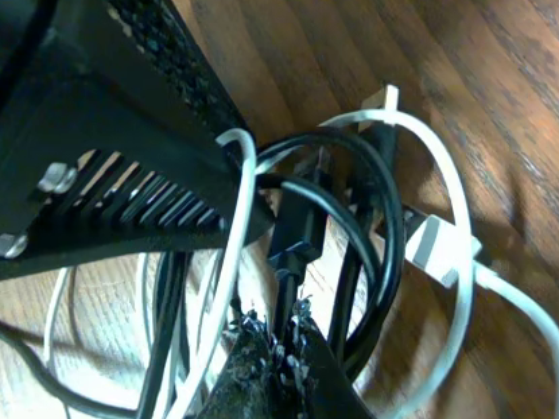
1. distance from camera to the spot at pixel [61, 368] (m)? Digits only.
0.177
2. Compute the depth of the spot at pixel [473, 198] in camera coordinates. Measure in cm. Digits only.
11.7
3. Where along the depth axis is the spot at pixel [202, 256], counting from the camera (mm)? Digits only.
152
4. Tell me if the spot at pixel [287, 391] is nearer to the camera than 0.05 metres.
No.
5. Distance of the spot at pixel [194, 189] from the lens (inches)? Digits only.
3.7
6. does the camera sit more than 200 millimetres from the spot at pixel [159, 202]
No.
